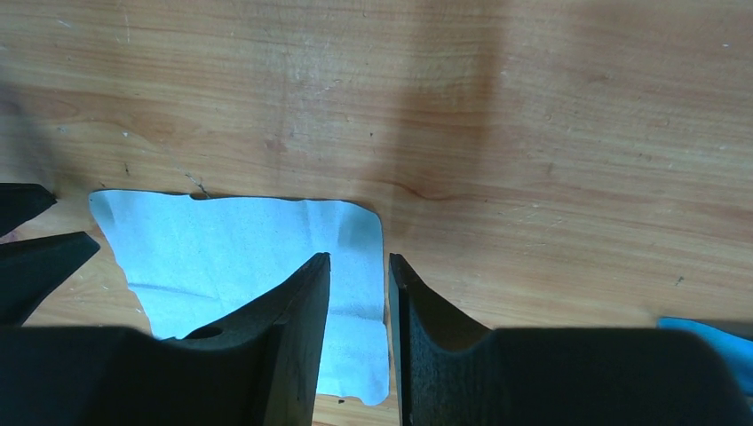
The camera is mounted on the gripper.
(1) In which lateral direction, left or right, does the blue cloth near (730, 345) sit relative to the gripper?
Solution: For the blue cloth near (730, 345), it's right.
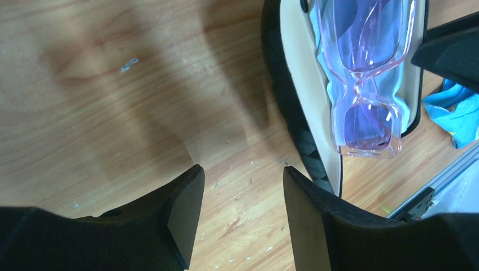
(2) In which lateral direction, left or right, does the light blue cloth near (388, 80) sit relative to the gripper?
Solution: For the light blue cloth near (388, 80), it's right.
